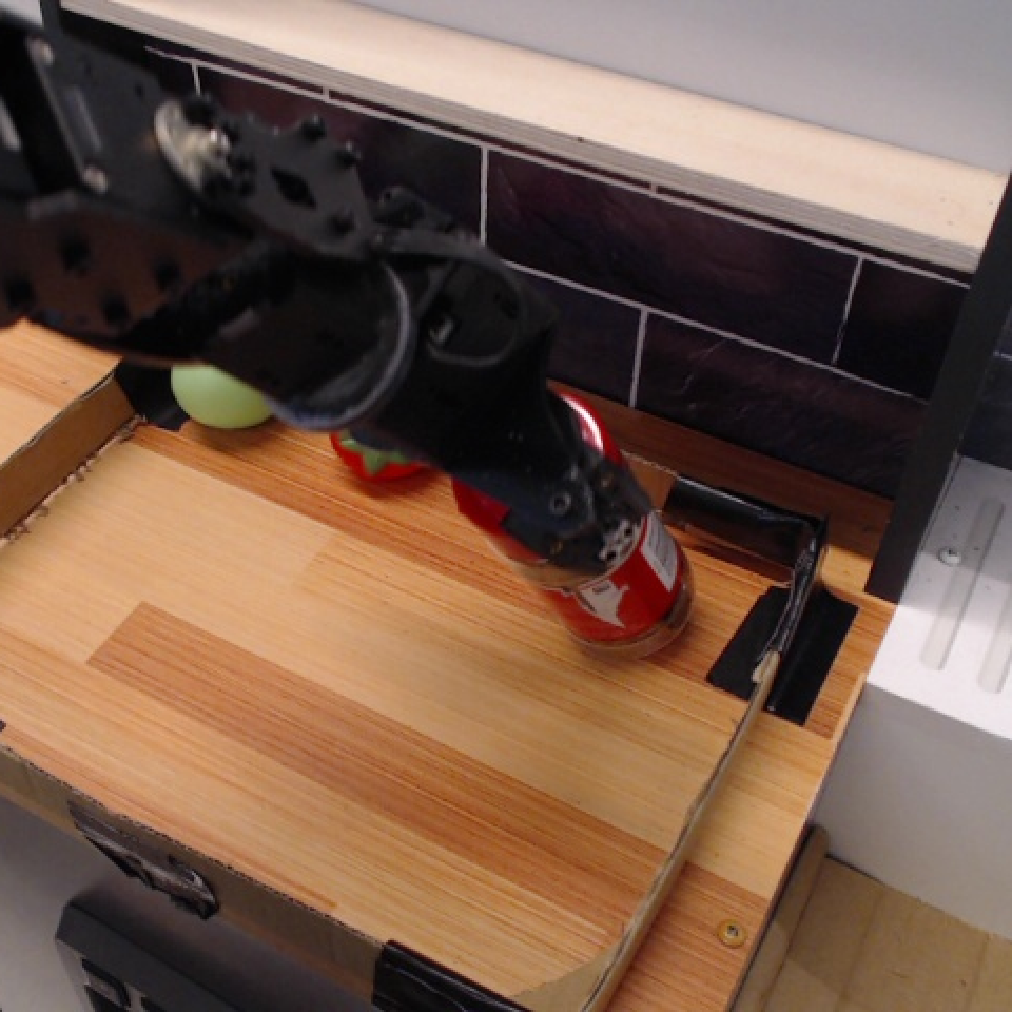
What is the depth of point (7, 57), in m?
0.20
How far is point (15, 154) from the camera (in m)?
0.18
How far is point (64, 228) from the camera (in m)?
0.19
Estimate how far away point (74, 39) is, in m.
0.20
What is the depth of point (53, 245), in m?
0.19
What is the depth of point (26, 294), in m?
0.20
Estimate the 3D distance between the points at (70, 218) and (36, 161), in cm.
1.0
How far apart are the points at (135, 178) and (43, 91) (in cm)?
1.8
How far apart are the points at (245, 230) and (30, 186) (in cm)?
4.9
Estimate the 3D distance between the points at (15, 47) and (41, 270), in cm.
3.4
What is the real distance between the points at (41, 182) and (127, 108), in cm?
2.7
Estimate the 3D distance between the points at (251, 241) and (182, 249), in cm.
1.9
